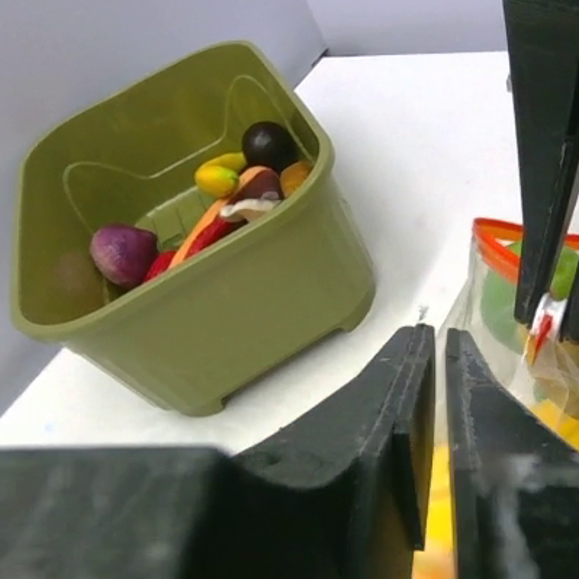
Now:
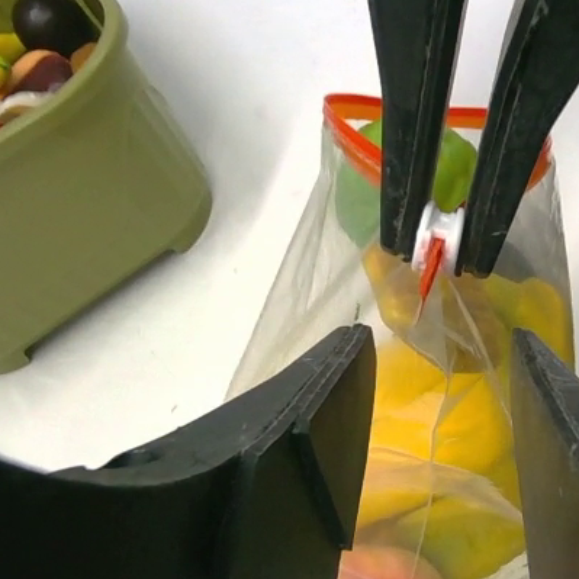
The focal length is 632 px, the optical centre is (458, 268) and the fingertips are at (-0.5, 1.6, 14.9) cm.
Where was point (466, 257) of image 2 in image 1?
[566, 329]
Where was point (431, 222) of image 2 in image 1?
[546, 305]
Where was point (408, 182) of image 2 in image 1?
[534, 277]
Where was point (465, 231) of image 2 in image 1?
[566, 312]
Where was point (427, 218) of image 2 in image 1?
[543, 302]
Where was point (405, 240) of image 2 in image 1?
[528, 315]
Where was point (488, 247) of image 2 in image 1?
out of view
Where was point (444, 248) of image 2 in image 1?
[552, 322]
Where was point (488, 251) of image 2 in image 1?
out of view
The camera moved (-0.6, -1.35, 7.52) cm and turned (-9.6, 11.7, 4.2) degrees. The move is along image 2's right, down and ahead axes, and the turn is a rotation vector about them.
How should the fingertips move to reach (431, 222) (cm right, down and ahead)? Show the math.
Same point in image 1: (546, 305)
Lens distortion: small
Without the rotation = (546, 305) rotated by (9.6, -11.7, -4.2) degrees = (415, 197)
Disparity in y = 197 - 222 = -25 px
Pixels from centre = 197 - 268 = -71 px
Depth = (focal length * move down - pixels from centre * move ahead) / disparity = (632 * (-1.35) - (-71) * 7.52) / (-25) = (-853.2 - (-533.92)) / (-25) = -319.28 / (-25) = 12.8 cm
Right of the camera = (x - centre x) * depth / focal length = (431 - 458) * 12.8 / 632 = -0.5 cm
Down from the camera = (y - centre y) * depth / focal length = (222 - 268) * 12.8 / 632 = -0.9 cm
From the fingertips = (right, down, depth) - fingertips = (-0.5, -0.9, 12.8) - (-0.5, 1.6, 14.9) = (0.0, -2.5, -2.1) cm
Between the fingers? no
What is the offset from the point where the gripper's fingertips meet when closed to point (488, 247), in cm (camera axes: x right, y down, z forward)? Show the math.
Same point in image 1: out of view, so can't triangulate
Depth: about 13.7 cm
Right of the camera = (x - centre x) * depth / focal length = (488 - 458) * 13.7 / 632 = 0.7 cm
Down from the camera = (y - centre y) * depth / focal length = (247 - 268) * 13.7 / 632 = -0.5 cm
From the fingertips = (right, down, depth) - fingertips = (0.7, -0.5, 13.7) - (-0.5, 1.6, 14.9) = (1.2, -2.1, -1.2) cm
Between the fingers? no
